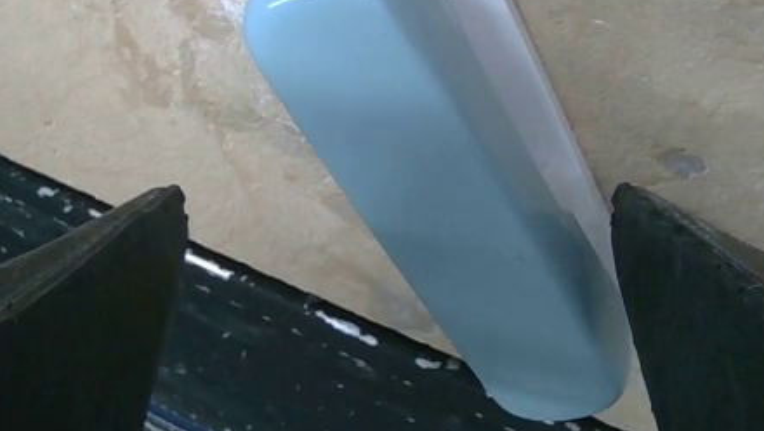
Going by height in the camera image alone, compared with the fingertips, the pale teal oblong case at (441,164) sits higher.
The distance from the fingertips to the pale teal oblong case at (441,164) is 0.03 m.
